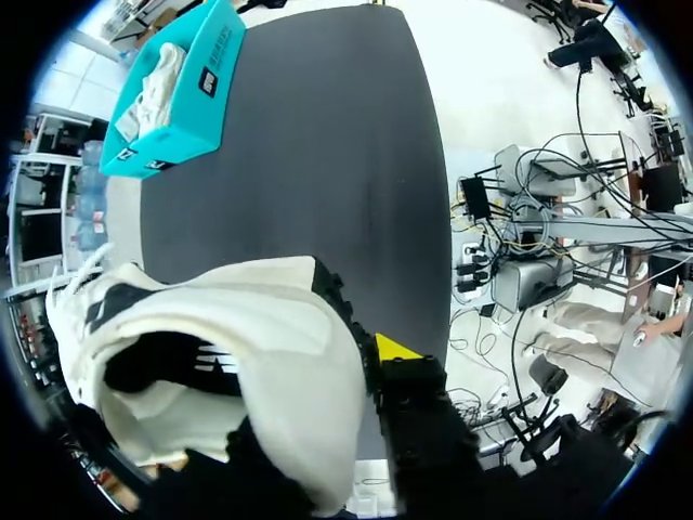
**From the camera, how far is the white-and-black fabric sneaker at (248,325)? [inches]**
~2.9 inches

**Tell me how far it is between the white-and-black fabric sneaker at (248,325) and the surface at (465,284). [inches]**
~42.4 inches

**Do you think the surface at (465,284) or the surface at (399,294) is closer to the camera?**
The surface at (399,294)

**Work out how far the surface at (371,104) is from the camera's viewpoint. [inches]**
~13.4 inches

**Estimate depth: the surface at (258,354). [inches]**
~2.6 inches

